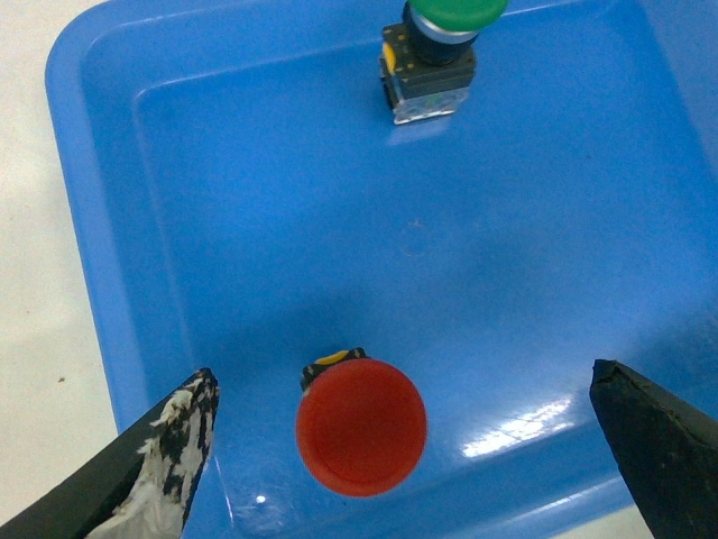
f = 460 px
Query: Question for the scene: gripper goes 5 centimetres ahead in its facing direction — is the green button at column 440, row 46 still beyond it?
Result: Yes
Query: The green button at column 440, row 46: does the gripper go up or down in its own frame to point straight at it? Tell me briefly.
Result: It's up in the gripper's frame.
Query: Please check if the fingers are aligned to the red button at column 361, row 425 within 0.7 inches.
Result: No
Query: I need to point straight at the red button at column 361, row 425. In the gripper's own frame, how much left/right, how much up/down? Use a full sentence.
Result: The gripper should go 1.1 centimetres to the left and 3.0 centimetres down.
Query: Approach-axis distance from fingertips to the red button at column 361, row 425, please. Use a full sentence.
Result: Counting only the direction the gripper points, the red button at column 361, row 425 is ahead of the jaw tips by 1.5 centimetres.
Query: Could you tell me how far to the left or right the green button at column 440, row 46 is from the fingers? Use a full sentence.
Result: The TCP must translate sideways to align with the green button at column 440, row 46, by 1.9 centimetres to the right.
